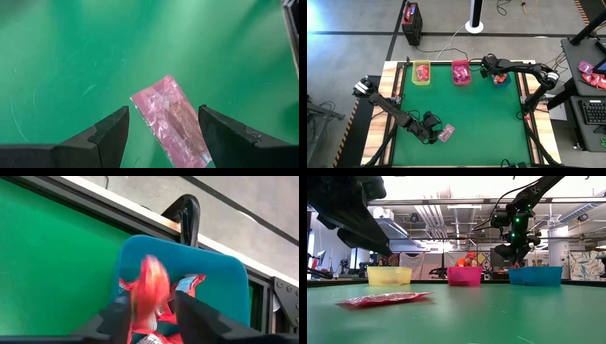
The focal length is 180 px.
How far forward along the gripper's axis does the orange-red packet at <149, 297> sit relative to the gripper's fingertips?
1.2 centimetres
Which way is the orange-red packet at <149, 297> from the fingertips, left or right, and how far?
Left: 0.5 centimetres
